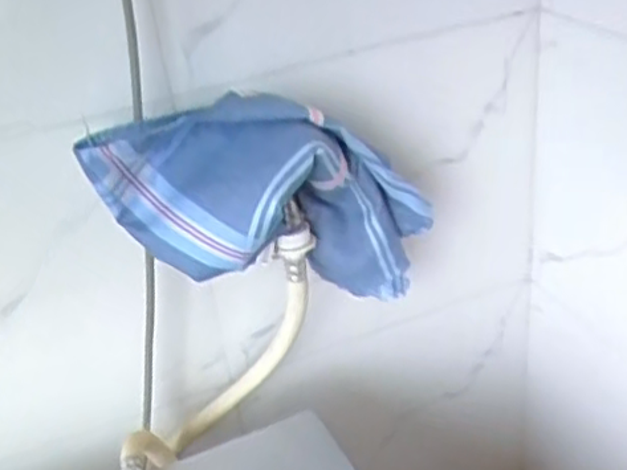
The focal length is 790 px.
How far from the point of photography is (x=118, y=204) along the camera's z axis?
61.6cm

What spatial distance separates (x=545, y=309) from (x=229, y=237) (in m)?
0.47

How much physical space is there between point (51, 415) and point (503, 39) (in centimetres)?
53.7

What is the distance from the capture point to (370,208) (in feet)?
2.18

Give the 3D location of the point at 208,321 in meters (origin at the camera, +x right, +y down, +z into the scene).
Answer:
(-0.103, 0.085, 0.781)

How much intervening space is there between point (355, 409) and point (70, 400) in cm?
35.6

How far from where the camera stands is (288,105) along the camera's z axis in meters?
0.61

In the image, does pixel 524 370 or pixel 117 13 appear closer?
pixel 117 13

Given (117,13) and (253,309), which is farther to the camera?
(253,309)

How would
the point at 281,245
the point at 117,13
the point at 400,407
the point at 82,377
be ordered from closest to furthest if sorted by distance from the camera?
1. the point at 117,13
2. the point at 281,245
3. the point at 82,377
4. the point at 400,407

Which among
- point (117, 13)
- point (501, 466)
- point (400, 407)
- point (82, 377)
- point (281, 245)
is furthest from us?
point (501, 466)

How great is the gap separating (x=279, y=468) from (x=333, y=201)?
10.07 inches

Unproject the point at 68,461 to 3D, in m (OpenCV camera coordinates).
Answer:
(-0.229, 0.211, 0.739)

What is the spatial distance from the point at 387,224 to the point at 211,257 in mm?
165

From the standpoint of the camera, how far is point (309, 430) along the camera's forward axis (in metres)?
0.73

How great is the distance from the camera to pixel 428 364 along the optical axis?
0.92m

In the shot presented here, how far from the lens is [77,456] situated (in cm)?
74.1

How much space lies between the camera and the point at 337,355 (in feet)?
2.81

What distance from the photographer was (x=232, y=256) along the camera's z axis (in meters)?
0.58

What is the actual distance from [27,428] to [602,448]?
60.6cm

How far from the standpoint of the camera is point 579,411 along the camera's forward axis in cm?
89.7

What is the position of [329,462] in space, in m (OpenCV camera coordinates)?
(0.015, 0.211, 0.735)

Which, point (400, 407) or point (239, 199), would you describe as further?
point (400, 407)
